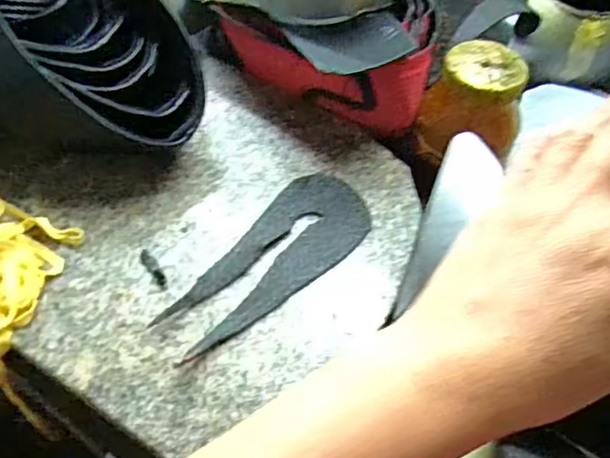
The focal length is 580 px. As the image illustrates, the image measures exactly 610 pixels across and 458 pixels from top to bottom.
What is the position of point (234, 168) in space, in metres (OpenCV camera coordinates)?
(-0.050, -0.044, 0.418)

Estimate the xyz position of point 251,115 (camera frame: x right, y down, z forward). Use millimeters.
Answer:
(-41, -88, 453)

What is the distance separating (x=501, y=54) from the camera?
1.283ft

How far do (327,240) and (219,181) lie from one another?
90 millimetres

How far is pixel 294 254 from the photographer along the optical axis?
373 mm

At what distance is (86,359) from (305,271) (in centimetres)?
13.7

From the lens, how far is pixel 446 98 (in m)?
0.409

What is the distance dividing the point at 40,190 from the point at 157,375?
0.535 ft

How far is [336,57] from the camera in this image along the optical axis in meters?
0.379

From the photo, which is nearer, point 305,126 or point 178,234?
point 178,234

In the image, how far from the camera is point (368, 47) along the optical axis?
0.391 metres

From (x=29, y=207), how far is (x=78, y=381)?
5.20 inches

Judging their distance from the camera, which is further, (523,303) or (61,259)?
(61,259)

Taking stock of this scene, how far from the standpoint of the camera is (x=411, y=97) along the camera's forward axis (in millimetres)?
425

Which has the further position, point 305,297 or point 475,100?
point 475,100

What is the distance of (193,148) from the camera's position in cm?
42.8

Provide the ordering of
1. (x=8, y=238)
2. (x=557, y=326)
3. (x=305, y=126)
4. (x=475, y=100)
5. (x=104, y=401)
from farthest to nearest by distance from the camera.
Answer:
(x=305, y=126), (x=475, y=100), (x=8, y=238), (x=104, y=401), (x=557, y=326)

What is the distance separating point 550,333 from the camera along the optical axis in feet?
0.627

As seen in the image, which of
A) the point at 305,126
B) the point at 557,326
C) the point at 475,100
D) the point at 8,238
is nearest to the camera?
the point at 557,326

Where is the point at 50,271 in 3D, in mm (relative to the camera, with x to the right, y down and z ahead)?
(-155, 26, 355)

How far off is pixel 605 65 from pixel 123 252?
42.3 centimetres

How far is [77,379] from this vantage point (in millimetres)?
319

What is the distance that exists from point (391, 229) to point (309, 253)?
0.061m
